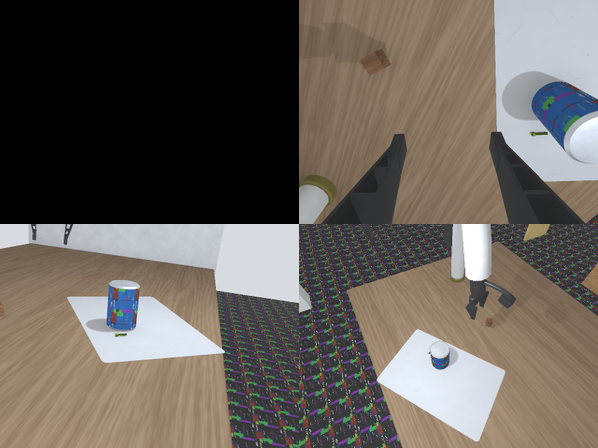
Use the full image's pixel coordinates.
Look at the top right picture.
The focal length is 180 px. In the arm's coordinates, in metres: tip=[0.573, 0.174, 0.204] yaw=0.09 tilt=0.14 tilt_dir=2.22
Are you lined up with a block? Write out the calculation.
Block: pixel (375, 61)
Going straight down, the gripper lands at: (454, 72)
Gap right in the image ≈ -0.120 m
Gap up in the image ≈ 0.026 m
Image right, in the arm's axes = (cos(yaw), sin(yaw)) = (cos(0.09), sin(0.09)) = (0.996, 0.090)
Image up, in the arm's axes = (-sin(yaw), cos(yaw)) = (-0.090, 0.996)
Move = gap right * image right + gap up * image up = -0.120 * (0.996, 0.090) + 0.026 * (-0.090, 0.996) = (-0.122, 0.015) m
Goal = tip + move = (0.573, 0.174) + (-0.122, 0.015) = (0.451, 0.189) m
Distance to move = sqrt((-0.122)^2 + 0.015^2) = 0.123 m
Lined up (within 0.02 m)? 0.123 >= 0.02, so no
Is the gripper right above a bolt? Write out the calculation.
Bolt: pixel (538, 133)
Going straight down, the gripper lands at: (454, 72)
Gap right in the image ≈ 0.152 m
Gap up in the image ≈ -0.114 m
Image right, in the arm's axes = (cos(yaw), sin(yaw)) = (cos(0.09), sin(0.09)) = (0.996, 0.090)
Image up, in the arm's axes = (-sin(yaw), cos(yaw)) = (-0.090, 0.996)
Move = gap right * image right + gap up * image up = 0.152 * (0.996, 0.090) + (-0.114) * (-0.090, 0.996) = (0.162, -0.100) m
Goal = tip + move = (0.573, 0.174) + (0.162, -0.100) = (0.735, 0.074) m
Distance to move = sqrt(0.162^2 + (-0.100)^2) = 0.190 m
Lined up (within 0.02 m)? 0.190 >= 0.02, so no
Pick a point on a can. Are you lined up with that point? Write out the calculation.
Can: pixel (583, 123)
Going straight down, the gripper lands at: (454, 72)
Gap right in the image ≈ 0.145 m
Gap up in the image ≈ -0.030 m
Image right, in the arm's axes = (cos(yaw), sin(yaw)) = (cos(0.09), sin(0.09)) = (0.996, 0.090)
Image up, in the arm's axes = (-sin(yaw), cos(yaw)) = (-0.090, 0.996)
Move = gap right * image right + gap up * image up = 0.145 * (0.996, 0.090) + (-0.030) * (-0.090, 0.996) = (0.147, -0.017) m
Goal = tip + move = (0.573, 0.174) + (0.147, -0.017) = (0.720, 0.157) m
Distance to move = sqrt(0.147^2 + (-0.017)^2) = 0.148 m
Lined up (within 0.02 m)? 0.148 >= 0.02, so no
